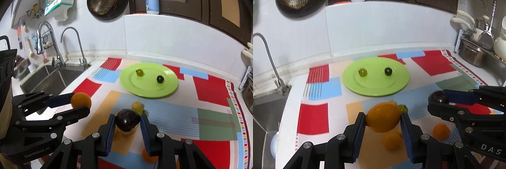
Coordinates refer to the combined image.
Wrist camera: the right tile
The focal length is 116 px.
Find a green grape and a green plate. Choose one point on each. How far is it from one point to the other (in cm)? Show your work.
Green grape: at (363, 72), depth ≈ 36.9 cm
Green plate: at (395, 86), depth ≈ 33.2 cm
Gap in the image plane ≈ 11.0 cm
Depth gap = 36.9 - 33.2 = 3.7 cm
Distance = √(gap in the image plane² + depth gap²) = √(11.0² + 3.7²) = 11.6 cm
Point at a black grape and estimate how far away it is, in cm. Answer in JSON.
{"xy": [388, 71], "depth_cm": 37.8}
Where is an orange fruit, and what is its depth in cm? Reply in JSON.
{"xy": [383, 117], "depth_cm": 11.0}
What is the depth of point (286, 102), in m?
0.278
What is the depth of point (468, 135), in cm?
7.0
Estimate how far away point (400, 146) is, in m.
0.207
